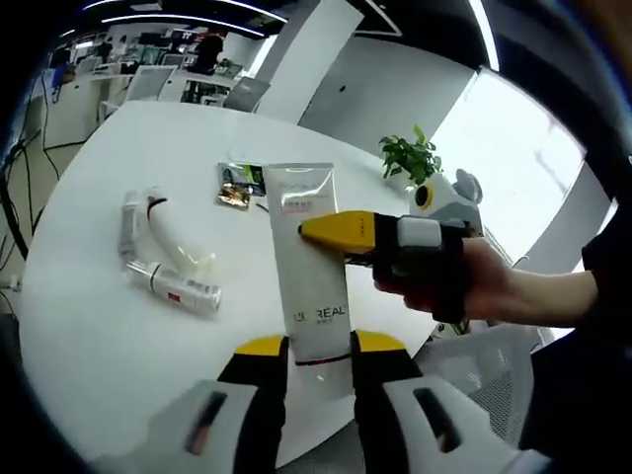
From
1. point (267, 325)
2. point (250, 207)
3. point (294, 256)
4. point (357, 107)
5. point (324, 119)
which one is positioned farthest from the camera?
point (324, 119)

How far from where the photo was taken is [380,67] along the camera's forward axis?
7.661 ft

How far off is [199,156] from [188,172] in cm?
8.5

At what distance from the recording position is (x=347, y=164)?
3.058 feet

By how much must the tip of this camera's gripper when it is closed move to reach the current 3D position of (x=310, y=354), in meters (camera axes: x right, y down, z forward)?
(-0.004, 0.033, 0.007)

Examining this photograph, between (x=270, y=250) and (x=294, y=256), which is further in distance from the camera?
(x=270, y=250)

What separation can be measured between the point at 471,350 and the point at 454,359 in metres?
0.034

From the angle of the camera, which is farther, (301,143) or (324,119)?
(324,119)

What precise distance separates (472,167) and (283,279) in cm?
261.6

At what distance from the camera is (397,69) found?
2177 mm

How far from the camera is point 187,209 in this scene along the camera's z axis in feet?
0.953

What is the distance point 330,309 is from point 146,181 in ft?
1.287

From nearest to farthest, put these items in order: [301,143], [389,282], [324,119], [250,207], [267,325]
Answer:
[389,282], [267,325], [250,207], [301,143], [324,119]

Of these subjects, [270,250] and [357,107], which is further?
[357,107]

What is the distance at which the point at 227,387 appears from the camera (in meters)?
0.057

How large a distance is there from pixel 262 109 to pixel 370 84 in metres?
1.693

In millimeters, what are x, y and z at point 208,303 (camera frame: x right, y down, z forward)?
(-118, 71, 191)

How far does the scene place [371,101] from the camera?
8.429 feet

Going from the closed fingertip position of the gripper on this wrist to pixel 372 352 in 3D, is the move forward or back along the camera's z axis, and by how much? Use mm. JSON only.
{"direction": "back", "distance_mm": 39}

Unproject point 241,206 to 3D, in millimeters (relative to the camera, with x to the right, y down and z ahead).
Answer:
(-143, -55, 358)

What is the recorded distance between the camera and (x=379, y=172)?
3.875 ft

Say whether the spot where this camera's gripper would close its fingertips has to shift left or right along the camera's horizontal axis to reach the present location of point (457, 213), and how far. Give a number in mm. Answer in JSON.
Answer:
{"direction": "right", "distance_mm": 132}

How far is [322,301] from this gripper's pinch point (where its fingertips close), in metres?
0.016

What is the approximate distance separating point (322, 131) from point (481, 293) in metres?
3.630

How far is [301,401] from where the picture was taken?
176mm

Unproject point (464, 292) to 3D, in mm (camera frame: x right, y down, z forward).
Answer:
(133, 51, 153)

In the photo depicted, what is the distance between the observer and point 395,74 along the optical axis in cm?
221.8
